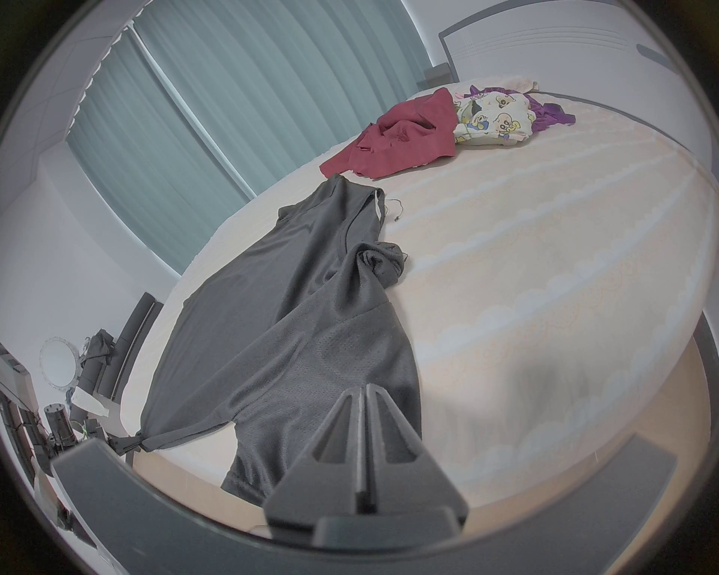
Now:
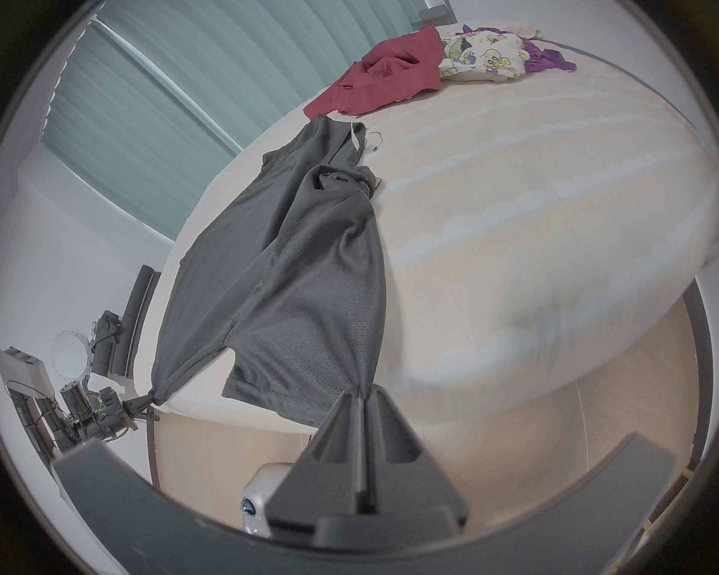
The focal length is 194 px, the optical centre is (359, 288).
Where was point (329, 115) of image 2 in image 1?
[345, 175]
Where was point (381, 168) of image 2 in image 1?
[405, 242]
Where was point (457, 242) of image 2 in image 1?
[494, 334]
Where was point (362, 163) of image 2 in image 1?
[385, 234]
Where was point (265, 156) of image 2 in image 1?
[281, 210]
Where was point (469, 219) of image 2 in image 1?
[503, 308]
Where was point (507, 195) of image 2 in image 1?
[538, 281]
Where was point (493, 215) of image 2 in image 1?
[526, 304]
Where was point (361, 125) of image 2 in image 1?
[380, 191]
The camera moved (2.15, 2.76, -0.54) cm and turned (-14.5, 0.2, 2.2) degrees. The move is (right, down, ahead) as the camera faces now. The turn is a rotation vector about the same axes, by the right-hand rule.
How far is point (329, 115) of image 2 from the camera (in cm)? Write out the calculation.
In image 1: (345, 175)
Lens distortion: too large to triangulate
Estimated depth: about 37.8 cm
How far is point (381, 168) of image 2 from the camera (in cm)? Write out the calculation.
In image 1: (405, 242)
Lens distortion: too large to triangulate
Estimated depth: about 18.2 cm
